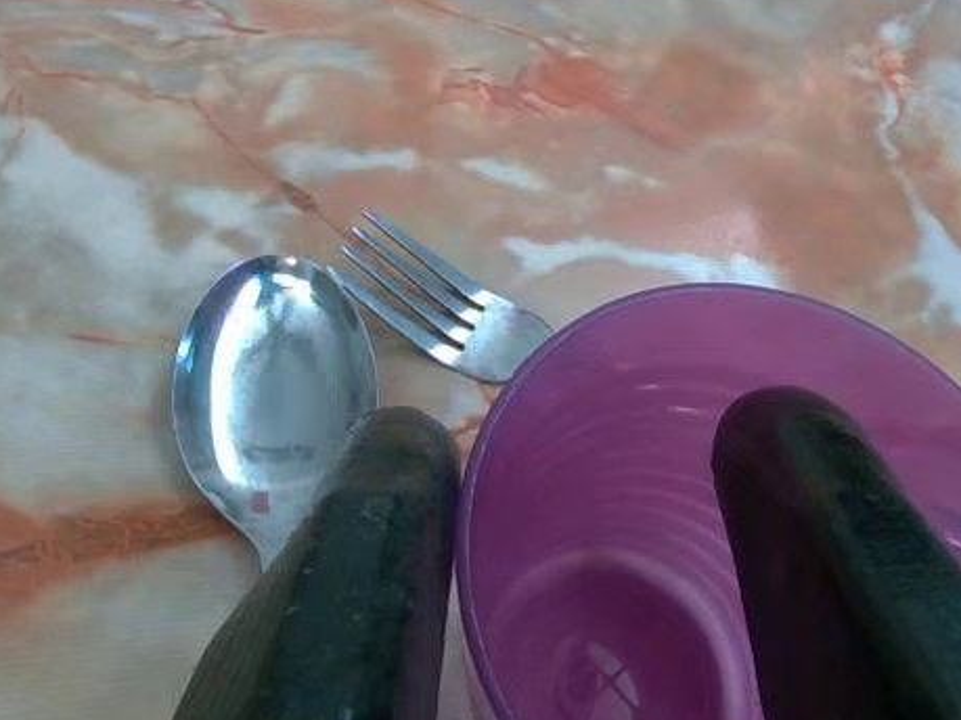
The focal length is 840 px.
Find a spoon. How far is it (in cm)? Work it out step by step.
Location: (271, 396)
Endpoints: (199, 489), (340, 276)
Size in pixels = √((340 − 199)² + (489 − 276)²) = 255 px
Real size ≈ 5.4 cm
Depth = focal length × real size ÷ size in pixels = 840 × 5.4 ÷ 255 = 17.8 cm
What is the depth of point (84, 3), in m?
0.238
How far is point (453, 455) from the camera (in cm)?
10.0
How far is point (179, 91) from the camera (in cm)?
22.7
